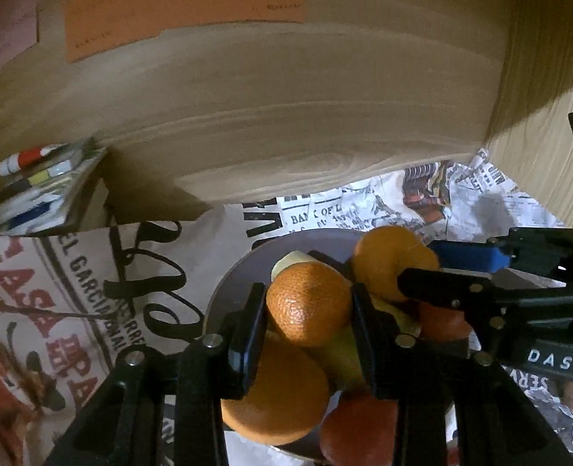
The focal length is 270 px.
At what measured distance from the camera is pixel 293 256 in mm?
201

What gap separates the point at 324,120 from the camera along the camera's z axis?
0.246 meters

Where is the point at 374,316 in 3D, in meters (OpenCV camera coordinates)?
(0.031, 0.031, 0.090)

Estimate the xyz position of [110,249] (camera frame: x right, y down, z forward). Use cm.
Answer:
(-11.9, 1.2, 15.2)

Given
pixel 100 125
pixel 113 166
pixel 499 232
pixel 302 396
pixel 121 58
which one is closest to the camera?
pixel 302 396

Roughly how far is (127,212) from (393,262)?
0.824ft

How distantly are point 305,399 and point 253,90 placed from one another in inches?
8.95

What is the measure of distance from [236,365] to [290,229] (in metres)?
0.220

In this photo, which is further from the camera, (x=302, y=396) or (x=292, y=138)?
(x=292, y=138)

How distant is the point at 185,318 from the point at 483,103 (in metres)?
0.459

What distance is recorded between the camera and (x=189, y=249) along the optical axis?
232mm

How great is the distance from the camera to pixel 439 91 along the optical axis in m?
0.253

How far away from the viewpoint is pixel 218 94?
0.201 m

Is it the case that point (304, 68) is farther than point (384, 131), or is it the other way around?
point (384, 131)

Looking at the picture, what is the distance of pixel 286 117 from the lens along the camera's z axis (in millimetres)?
234

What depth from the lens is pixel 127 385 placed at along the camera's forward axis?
2.19 inches

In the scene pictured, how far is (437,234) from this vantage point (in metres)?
0.273

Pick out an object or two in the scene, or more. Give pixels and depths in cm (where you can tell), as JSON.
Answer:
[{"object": "wooden wall", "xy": [310, 94], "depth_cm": 22.5}, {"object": "red tangerine", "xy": [354, 433], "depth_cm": 9.4}, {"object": "marker", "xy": [38, 177]}, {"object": "printed bag", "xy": [50, 290]}, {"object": "dark plate", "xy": [241, 272], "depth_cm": 21.3}]
